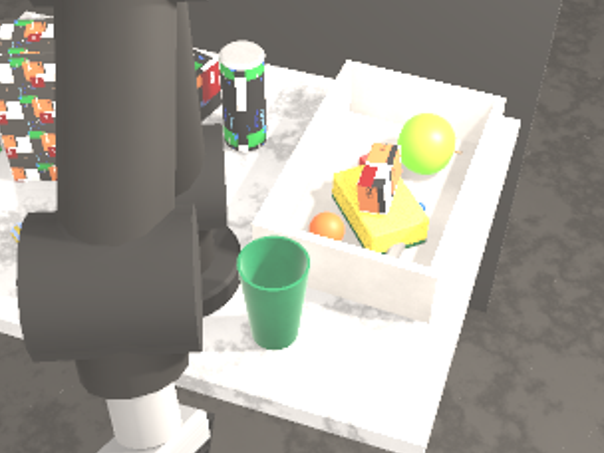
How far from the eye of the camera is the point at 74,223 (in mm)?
627

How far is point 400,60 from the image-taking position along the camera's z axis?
1.472m

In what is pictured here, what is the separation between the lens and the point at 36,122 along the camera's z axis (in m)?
1.085

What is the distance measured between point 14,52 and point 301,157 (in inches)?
12.82

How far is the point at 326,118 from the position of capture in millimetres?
1138

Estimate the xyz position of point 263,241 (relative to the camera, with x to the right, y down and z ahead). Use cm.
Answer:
(-3.8, 1.5, 94.5)

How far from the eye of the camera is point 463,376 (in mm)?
1714

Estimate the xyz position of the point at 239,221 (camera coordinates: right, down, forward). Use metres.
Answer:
(-0.072, -0.006, 1.110)

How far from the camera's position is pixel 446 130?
1.117 m

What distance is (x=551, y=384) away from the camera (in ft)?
5.591

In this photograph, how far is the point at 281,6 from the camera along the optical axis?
1475 millimetres

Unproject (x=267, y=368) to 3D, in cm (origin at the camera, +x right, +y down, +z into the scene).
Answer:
(-3.5, 14.3, 97.0)

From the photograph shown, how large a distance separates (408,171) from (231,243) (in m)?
0.254

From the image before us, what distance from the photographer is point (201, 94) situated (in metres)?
1.199
